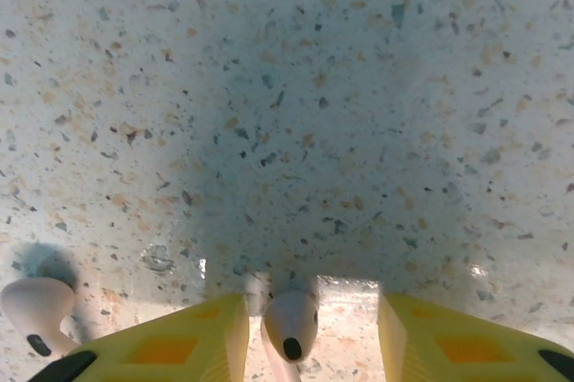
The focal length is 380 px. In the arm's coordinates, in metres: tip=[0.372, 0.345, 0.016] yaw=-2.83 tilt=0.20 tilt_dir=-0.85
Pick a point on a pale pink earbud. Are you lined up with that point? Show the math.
Pale pink earbud: pixel (290, 327)
Spot straight below the gripper: (313, 312)
Error right in the image ~ -0.004 m
Error up in the image ~ 0.003 m
Image right, in the arm's axes = (cos(yaw), sin(yaw)) = (cos(-2.83), sin(-2.83)) = (-0.952, -0.307)
Image up, in the arm's axes = (-sin(yaw), cos(yaw)) = (0.307, -0.952)
Move = error right * image right + error up * image up = -0.004 * (-0.952, -0.307) + 0.003 * (0.307, -0.952) = (0.005, -0.002) m
Target = tip + move = (0.372, 0.345) + (0.005, -0.002) = (0.377, 0.343) m
Length of the move = sqrt(0.005**2 + (-0.002)**2) = 0.005 m
Lined up (within 0.02 m)? 0.005 < 0.02, so yes
